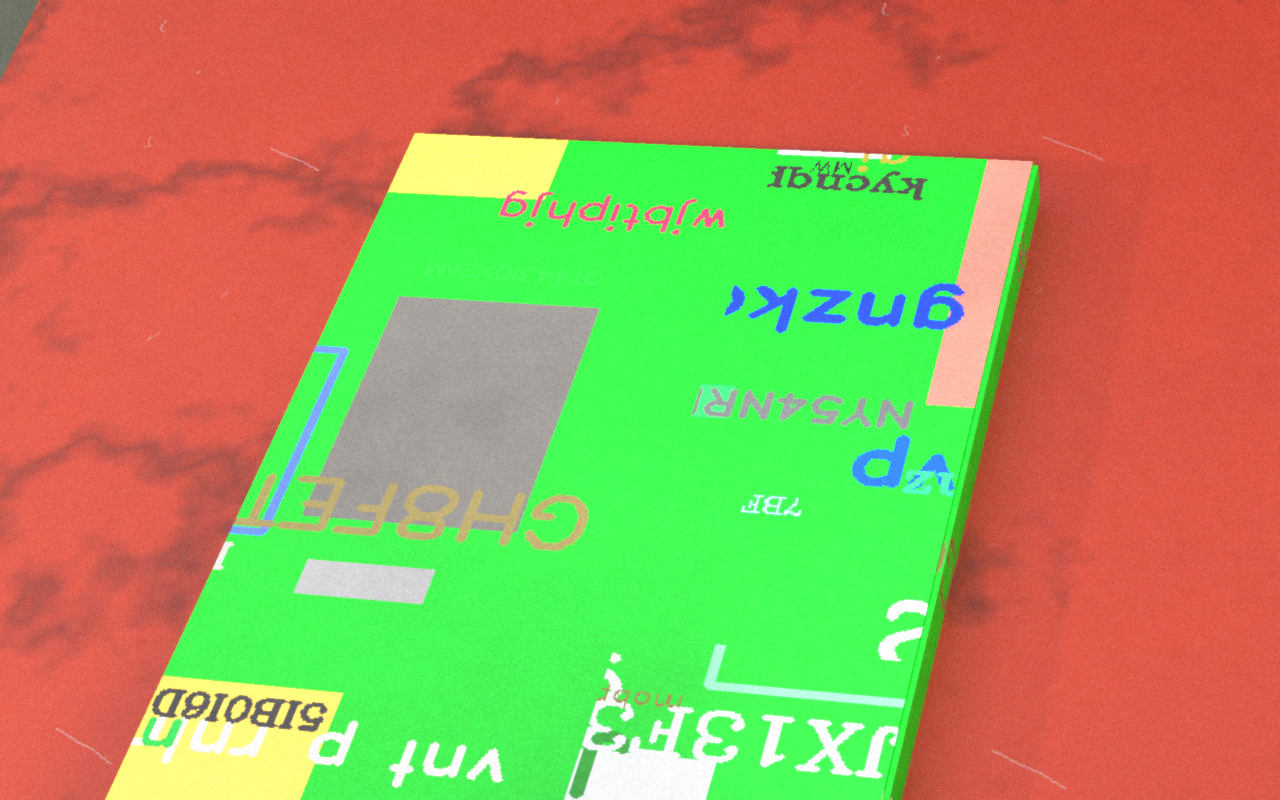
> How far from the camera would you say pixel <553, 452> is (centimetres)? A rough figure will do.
57
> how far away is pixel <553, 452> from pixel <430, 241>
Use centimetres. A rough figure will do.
7
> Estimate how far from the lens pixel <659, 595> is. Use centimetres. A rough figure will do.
54
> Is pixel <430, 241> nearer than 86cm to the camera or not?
yes
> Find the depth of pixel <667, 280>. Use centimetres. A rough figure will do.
60
